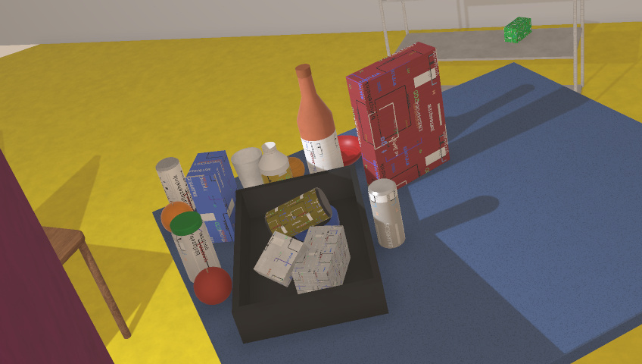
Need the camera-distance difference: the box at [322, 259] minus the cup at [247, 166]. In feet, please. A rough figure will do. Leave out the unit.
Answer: -1
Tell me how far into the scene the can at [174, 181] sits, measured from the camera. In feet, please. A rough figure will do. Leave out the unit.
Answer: 5
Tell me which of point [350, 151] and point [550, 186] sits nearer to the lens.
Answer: point [550, 186]
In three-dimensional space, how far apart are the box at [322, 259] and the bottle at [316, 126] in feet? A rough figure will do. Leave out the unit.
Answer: 1
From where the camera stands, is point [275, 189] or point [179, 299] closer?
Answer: point [275, 189]
